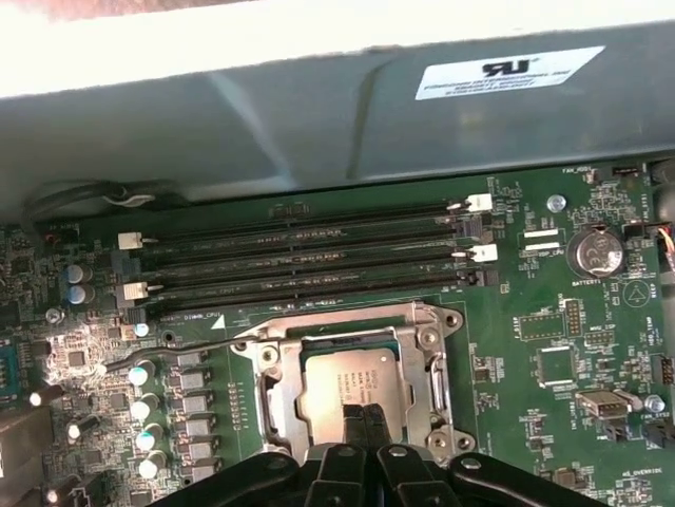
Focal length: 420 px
Where along the depth axis is the cpu at x=347, y=381, counting from the camera? [inches] No need to be exact. Spell it out.
Answer: seven inches
The point at x=552, y=99 and the cpu at x=347, y=381: distance? [inches] No need to be exact. Spell it out.
Answer: five inches
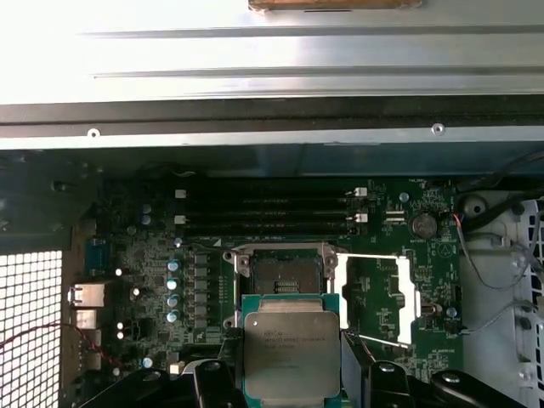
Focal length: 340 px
Where along the depth axis is the cpu cover at x=410, y=293, counting from the camera? [inches] No need to be exact. Spell it out.
Answer: nine inches
The cpu cover at x=410, y=293 and the point at x=53, y=111: distance? [inches] No need to be exact. Spell it out.
Answer: nine inches
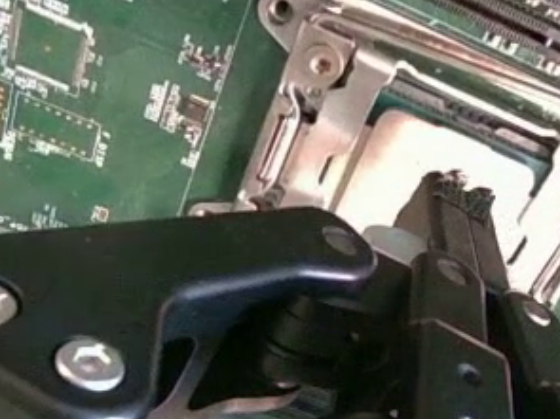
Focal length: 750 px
Where along the depth axis is the point at x=464, y=65, counting from the camera? [inches] No need to be exact. Spell it out.
Answer: six inches
The point at x=44, y=109 and the point at x=19, y=239: distance? [inches] No need to be exact. Spell it out.
Answer: four inches
